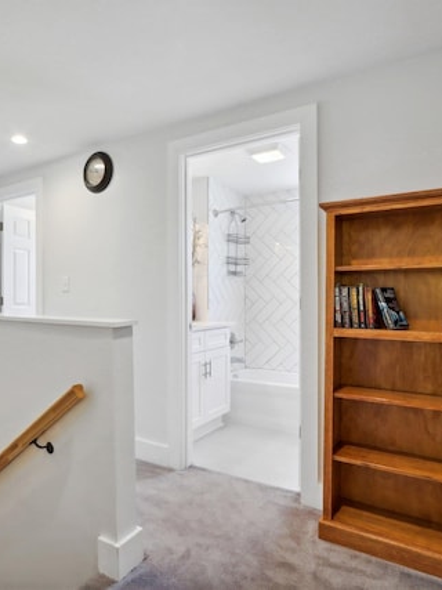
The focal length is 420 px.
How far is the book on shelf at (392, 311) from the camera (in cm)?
199.1
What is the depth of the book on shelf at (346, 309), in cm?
206.8
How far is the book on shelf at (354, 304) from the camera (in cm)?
205.5
